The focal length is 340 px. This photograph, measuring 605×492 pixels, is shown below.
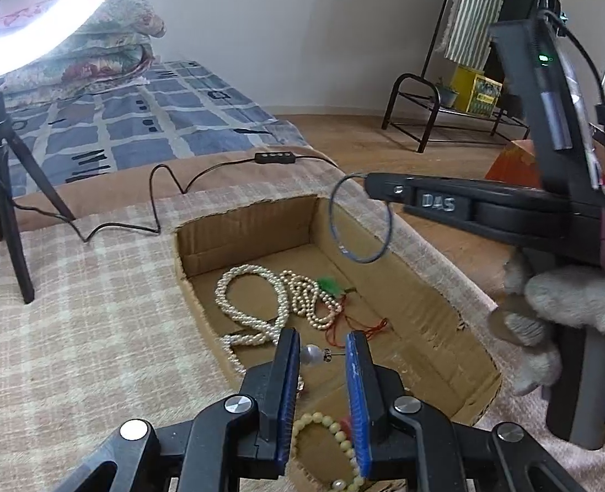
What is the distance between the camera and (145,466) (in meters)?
0.05

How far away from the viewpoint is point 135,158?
52.3 cm

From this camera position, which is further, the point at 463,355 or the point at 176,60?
the point at 176,60

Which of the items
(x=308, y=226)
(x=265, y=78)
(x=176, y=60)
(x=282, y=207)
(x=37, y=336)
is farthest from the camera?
(x=265, y=78)

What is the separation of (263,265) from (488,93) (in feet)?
7.04

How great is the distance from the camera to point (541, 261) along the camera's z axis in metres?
0.13

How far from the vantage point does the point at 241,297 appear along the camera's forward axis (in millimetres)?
307

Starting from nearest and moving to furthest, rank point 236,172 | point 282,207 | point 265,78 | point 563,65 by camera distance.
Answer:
1. point 563,65
2. point 282,207
3. point 236,172
4. point 265,78

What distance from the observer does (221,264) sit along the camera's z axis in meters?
0.33

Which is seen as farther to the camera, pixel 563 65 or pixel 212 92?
pixel 212 92

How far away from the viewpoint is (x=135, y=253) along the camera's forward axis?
335 mm

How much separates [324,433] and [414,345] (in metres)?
0.12

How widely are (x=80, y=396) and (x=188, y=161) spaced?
1.271ft

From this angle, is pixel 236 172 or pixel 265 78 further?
pixel 265 78

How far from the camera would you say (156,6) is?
3.509 feet

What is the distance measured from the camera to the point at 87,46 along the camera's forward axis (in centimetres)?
70.0

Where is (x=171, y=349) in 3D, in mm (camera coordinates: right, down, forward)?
(-109, 84, 256)

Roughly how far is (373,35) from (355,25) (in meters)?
0.15

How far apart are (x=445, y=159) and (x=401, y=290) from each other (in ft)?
5.47

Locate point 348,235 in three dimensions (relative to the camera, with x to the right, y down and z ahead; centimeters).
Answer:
(4.7, -1.1, 34.2)

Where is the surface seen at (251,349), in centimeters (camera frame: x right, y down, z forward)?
(-4.2, 8.4, 26.7)

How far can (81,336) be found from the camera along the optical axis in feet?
0.80

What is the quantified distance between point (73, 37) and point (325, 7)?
4.090 ft
